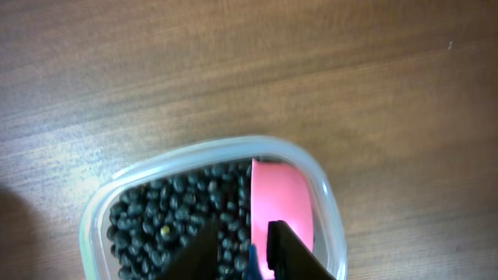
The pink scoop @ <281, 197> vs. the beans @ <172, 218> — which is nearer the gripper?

The pink scoop.

